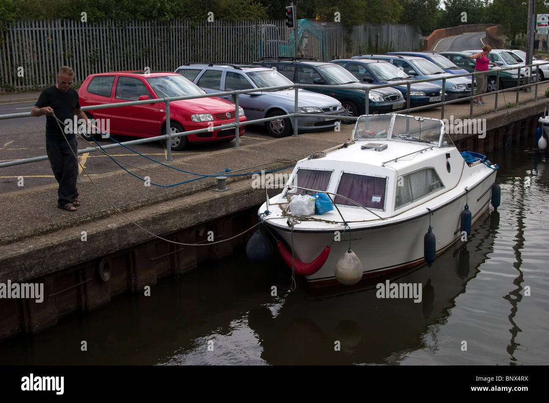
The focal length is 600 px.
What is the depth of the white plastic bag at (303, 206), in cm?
807.0
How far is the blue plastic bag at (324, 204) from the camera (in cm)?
807.8
